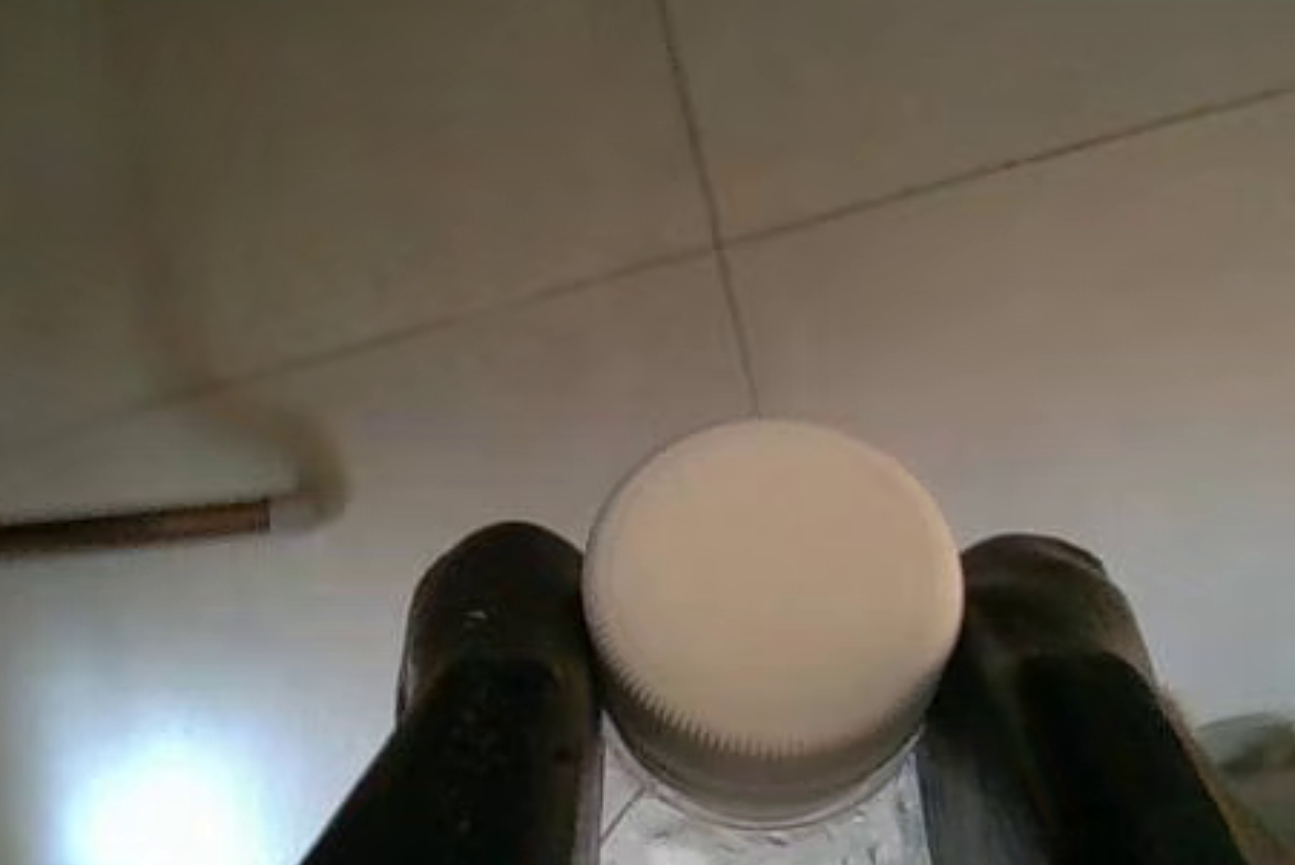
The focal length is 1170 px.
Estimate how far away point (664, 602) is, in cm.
8.3
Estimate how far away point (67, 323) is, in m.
0.812
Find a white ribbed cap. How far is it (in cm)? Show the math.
Location: (770, 576)
Edge pixels: (685, 791), (839, 435)
Size in pixels = sqrt((839 - 685)^2 + (791 - 435)^2) = 388 px
Physical size: about 2.9 cm
Distance from the camera = focal length * physical size / size in pixels = 1170 * 2.9 / 388 = 8.7 cm
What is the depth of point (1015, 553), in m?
0.090
